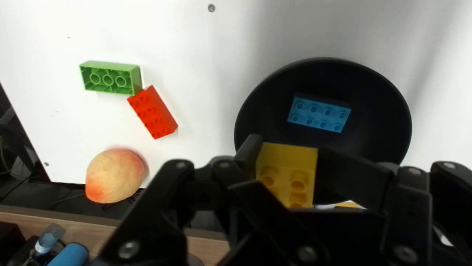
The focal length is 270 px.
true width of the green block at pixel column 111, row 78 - 3.7 centimeters
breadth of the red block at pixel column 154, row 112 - 3.6 centimeters
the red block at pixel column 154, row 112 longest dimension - 6.4 centimeters
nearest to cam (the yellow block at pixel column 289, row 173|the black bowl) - the yellow block
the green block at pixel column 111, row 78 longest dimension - 7.1 centimeters
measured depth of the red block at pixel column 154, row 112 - 34.4 centimeters
